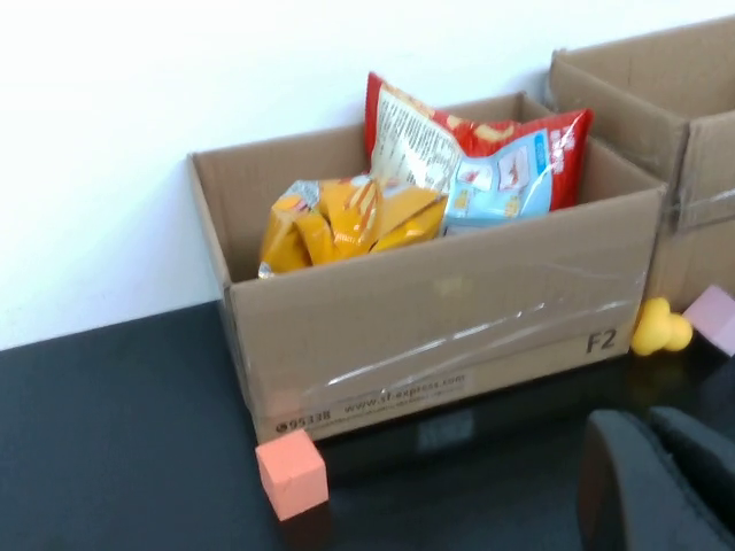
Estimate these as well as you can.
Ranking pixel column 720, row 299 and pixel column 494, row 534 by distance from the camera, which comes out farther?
pixel column 720, row 299
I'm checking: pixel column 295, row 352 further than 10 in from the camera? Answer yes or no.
yes
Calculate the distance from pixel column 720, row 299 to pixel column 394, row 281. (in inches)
11.8 in
